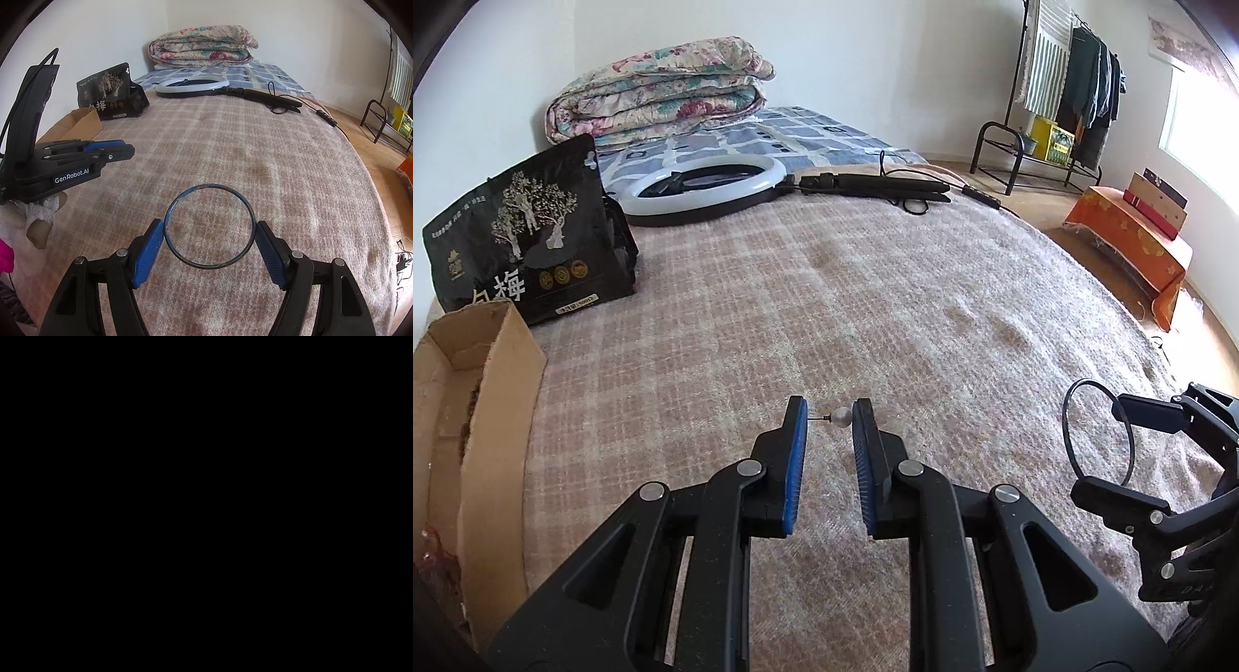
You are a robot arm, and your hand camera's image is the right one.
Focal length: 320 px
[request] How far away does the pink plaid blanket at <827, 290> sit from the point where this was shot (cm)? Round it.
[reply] Roughly 26 cm.
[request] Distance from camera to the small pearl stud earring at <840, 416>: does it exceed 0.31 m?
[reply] Nope.
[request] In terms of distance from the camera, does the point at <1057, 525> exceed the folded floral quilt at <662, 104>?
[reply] Nope.
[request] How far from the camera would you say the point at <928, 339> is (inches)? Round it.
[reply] Roughly 9 in.
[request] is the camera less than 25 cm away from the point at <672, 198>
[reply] Nope.
